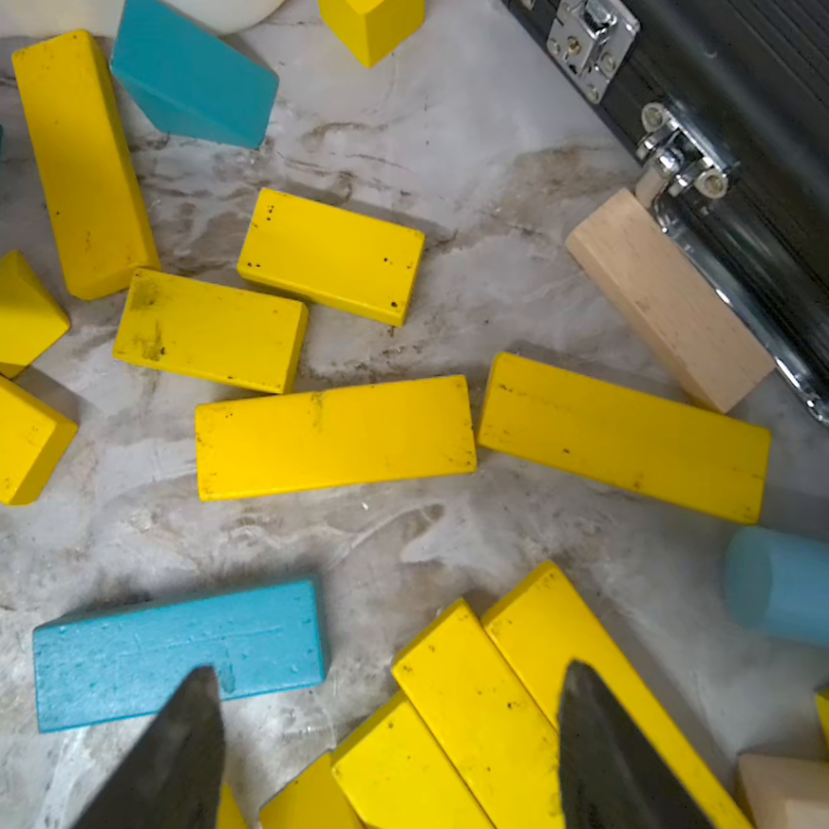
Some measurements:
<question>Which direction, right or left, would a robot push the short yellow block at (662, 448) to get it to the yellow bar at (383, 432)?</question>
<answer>Left</answer>
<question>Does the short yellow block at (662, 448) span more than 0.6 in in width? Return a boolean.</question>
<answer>True</answer>
